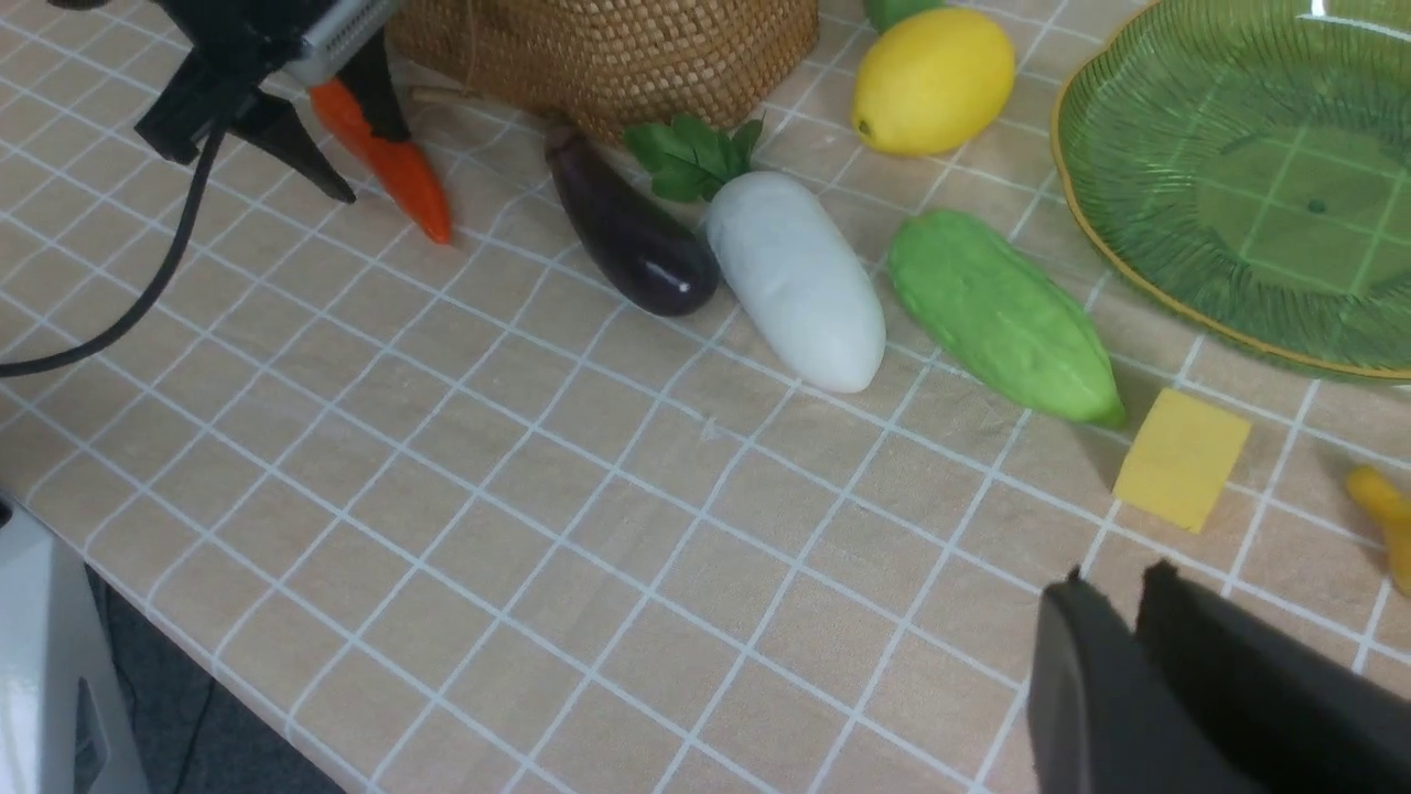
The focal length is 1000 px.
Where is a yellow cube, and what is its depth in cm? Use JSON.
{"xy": [1187, 444], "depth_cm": 37.8}
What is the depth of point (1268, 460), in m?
0.408
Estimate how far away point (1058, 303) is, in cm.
41.2
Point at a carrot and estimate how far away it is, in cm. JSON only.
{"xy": [394, 158], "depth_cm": 53.5}
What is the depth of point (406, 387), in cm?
48.7
